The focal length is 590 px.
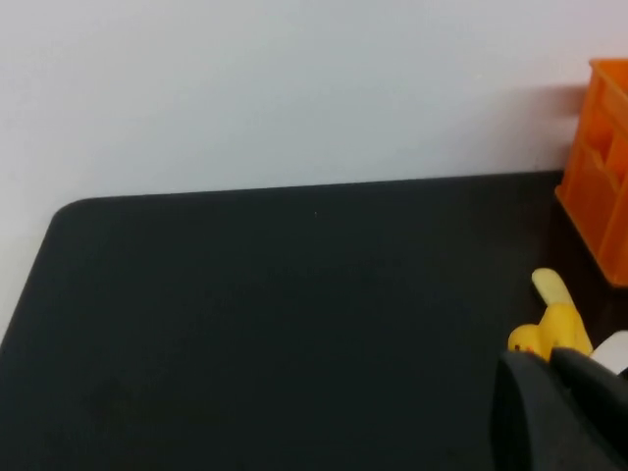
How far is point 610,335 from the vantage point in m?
0.441

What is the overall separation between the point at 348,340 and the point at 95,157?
12.20 inches

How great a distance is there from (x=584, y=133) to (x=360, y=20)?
8.49 inches

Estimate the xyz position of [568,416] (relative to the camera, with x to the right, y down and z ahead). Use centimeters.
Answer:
(3.7, 2.5, 8.5)

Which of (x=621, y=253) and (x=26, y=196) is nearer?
(x=621, y=253)

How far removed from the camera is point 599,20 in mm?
517

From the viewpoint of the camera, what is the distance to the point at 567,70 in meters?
0.547

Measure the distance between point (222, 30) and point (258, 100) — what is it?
0.070 metres

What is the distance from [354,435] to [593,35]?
40.6 cm

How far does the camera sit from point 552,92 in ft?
1.843

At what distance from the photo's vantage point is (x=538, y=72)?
0.547 meters

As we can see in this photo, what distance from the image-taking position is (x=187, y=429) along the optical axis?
386mm

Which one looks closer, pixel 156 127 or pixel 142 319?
pixel 142 319

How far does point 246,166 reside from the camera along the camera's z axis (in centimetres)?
59.1

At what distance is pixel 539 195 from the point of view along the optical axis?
59.1 centimetres

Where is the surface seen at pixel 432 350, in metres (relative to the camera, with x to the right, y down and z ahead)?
(0.089, 0.078, 0.433)

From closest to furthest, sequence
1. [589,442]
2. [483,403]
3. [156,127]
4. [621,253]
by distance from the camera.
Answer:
[589,442] < [483,403] < [621,253] < [156,127]

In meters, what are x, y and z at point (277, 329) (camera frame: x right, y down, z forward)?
(-0.025, 0.066, 0.454)

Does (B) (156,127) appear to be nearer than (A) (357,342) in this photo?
No

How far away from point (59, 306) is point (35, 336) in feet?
0.108

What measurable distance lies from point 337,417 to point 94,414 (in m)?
0.161

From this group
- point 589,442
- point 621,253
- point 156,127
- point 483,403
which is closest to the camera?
point 589,442

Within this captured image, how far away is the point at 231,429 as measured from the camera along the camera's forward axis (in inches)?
15.15
